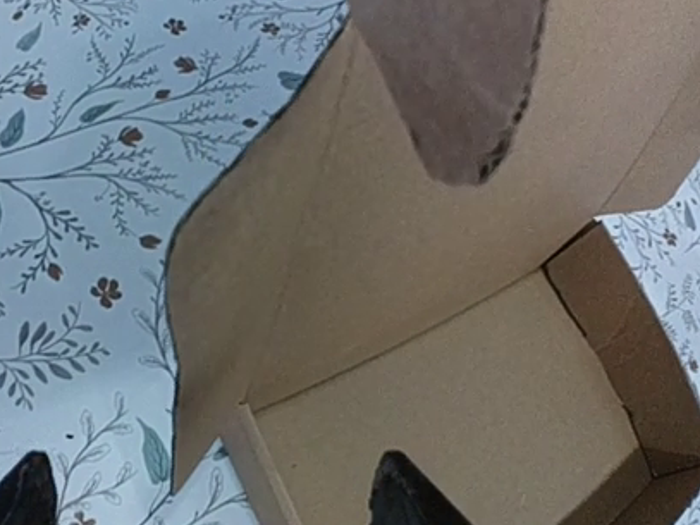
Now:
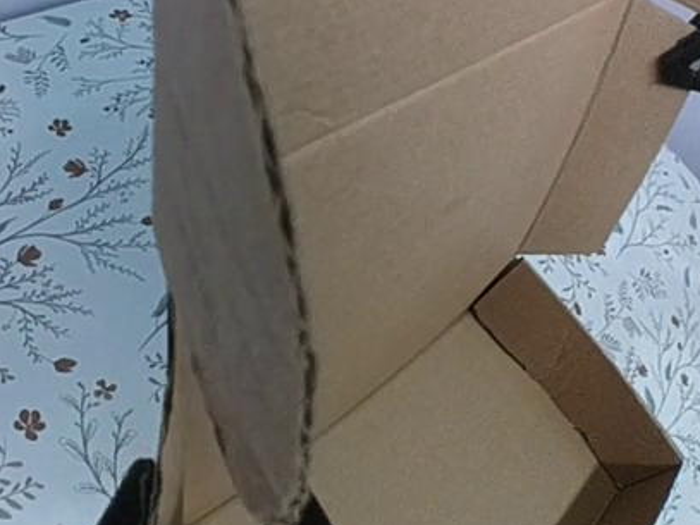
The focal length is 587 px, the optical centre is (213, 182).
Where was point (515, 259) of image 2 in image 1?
[594, 220]
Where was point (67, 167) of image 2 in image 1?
[178, 63]
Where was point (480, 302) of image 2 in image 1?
[553, 260]
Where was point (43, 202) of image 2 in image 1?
[151, 90]
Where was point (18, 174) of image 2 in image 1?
[129, 62]
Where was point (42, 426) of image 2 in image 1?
[118, 295]
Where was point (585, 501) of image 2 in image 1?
[619, 478]
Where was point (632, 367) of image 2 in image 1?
[684, 359]
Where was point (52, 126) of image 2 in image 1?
[167, 24]
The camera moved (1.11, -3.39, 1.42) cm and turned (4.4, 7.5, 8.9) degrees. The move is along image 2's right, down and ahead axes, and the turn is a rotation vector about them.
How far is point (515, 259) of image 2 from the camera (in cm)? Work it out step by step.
In image 1: (594, 220)
Lens distortion: too large to triangulate
Depth ≈ 33.8 cm
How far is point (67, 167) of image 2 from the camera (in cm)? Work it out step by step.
In image 1: (178, 63)
Lens distortion: small
Corrected for the turn = (178, 63) rotated by (-4.4, -7.5, -8.9) degrees = (86, 120)
Parallax in y = 120 - 167 = -47 px
Pixels from centre = 120 - 182 = -62 px
Depth = (focal length * move down - pixels from centre * move ahead) / parallax = (587 * (-3.39) - (-62) * 1.42) / (-47) = (-1989.93 - (-88.04)) / (-47) = -1901.89 / (-47) = 40.5 cm
